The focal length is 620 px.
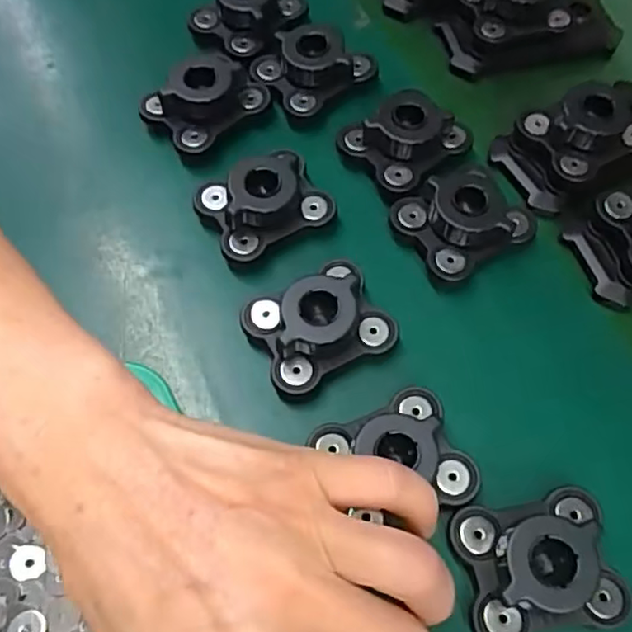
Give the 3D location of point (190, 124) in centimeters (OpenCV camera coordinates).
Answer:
(-6.5, -9.9, 32.7)

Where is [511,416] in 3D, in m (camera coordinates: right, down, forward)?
(0.096, 0.049, 0.307)

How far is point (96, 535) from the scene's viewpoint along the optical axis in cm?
17.9

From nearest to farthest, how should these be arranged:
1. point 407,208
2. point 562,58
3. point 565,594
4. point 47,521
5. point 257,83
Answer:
point 47,521 < point 565,594 < point 407,208 < point 257,83 < point 562,58

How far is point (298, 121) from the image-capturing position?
0.340 m

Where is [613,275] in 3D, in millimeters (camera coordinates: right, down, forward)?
(144, -20, 303)

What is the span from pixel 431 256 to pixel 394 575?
159 mm

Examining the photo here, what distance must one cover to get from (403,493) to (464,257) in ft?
0.461

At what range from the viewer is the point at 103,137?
683 millimetres

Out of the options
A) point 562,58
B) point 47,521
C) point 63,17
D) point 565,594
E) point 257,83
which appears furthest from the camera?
point 63,17

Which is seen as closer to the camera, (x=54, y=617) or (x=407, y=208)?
(x=54, y=617)

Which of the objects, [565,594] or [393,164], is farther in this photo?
[393,164]

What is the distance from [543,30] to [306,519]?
31.5 cm

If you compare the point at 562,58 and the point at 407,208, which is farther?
the point at 562,58

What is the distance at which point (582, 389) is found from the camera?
30.6 cm

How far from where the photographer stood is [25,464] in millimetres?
183

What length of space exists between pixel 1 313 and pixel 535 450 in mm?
244

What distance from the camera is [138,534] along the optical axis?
177mm

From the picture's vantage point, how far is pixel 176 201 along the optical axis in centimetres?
74.6

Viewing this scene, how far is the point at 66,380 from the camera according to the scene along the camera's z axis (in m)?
0.190

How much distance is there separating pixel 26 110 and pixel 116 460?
0.594m

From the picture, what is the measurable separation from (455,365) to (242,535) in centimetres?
15.6

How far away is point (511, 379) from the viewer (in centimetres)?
30.5
